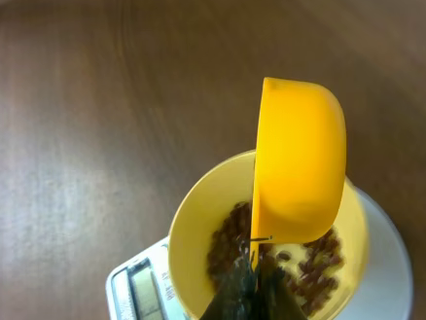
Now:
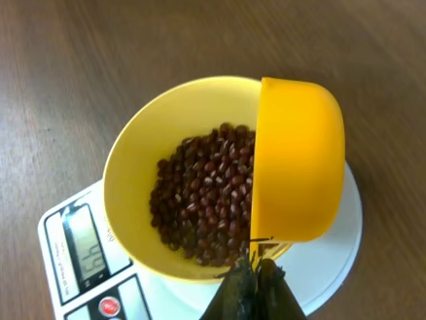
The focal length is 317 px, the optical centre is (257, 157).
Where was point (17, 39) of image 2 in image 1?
[93, 115]
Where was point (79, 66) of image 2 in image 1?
[142, 136]
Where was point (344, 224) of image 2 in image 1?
[393, 286]
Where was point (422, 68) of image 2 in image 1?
out of view
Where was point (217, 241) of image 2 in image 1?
hidden
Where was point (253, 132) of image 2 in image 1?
hidden
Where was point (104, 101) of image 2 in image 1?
[163, 166]
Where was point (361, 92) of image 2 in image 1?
[401, 151]
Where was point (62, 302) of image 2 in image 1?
out of view
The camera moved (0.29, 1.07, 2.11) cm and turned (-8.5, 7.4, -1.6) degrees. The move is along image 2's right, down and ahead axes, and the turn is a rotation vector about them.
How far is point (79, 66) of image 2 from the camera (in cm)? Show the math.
In image 1: (142, 136)
Lens distortion: small
Without the rotation = (142, 136) rotated by (8.5, -7.4, 1.6) degrees = (91, 81)
Shift in y = 81 − 66 = 15 px
Pixels from centre = 81 − 157 = -76 px
Depth = (focal length × move down − pixels from centre × move ahead) / shift = (317 × 1.07 − (-76) × 2.11) / 15 = (339.19 − (-160.36)) / 15 = 499.55 / 15 = 33.3 cm
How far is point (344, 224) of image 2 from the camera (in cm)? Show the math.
In image 1: (393, 286)
Lens distortion: small
Without the rotation = (393, 286) rotated by (8.5, -7.4, 1.6) degrees = (339, 232)
Shift in y = 232 − 224 = 8 px, too small to triangulate
Depth ≈ 19.6 cm
